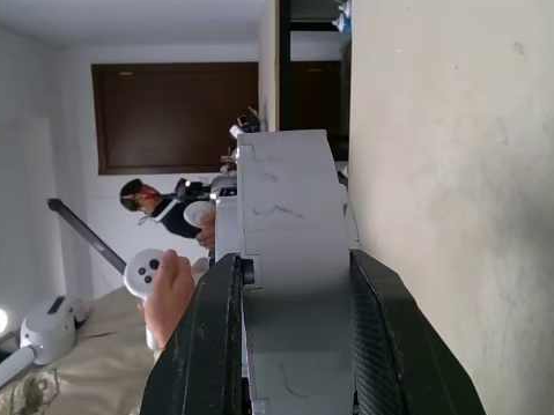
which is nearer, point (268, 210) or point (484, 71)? point (268, 210)
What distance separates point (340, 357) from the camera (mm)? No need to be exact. 102 mm
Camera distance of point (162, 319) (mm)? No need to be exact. 484 mm
